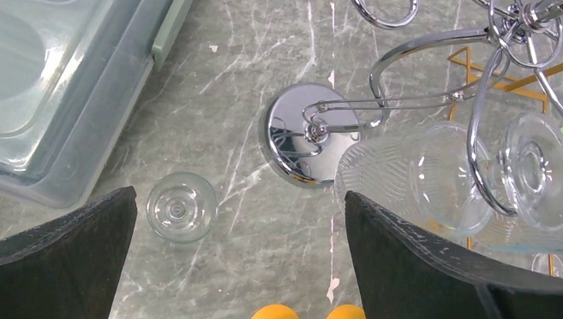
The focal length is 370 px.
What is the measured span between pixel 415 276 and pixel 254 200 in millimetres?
403

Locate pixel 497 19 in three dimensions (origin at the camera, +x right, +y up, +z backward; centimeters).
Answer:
(12.8, 8.3, -22.7)

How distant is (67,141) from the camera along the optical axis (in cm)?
27.1

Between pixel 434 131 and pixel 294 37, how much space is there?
0.382 meters

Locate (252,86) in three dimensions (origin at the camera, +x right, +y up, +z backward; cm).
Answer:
(-4.1, 10.1, -50.9)

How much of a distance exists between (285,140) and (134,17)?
0.254 m

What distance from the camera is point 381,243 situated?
0.108 m

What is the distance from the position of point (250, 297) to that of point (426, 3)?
55.3cm

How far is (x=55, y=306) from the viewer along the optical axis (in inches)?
3.41

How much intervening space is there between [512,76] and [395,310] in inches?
28.20

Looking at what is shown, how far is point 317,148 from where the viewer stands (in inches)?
20.00

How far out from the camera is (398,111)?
23.02 inches

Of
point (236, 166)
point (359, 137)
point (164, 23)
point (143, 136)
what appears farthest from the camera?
point (359, 137)

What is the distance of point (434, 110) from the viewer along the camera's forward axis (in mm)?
608

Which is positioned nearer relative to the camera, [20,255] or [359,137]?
[20,255]

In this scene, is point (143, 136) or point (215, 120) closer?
point (143, 136)

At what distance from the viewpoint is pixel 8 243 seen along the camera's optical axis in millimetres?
85

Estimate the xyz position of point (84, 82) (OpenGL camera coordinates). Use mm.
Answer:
(-147, 57, -263)

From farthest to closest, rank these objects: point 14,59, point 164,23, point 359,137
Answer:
1. point 359,137
2. point 164,23
3. point 14,59

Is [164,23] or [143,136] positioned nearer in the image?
[164,23]

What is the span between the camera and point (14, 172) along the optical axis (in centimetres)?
22.9

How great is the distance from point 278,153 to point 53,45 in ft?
0.990

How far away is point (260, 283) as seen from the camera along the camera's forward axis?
0.468 meters
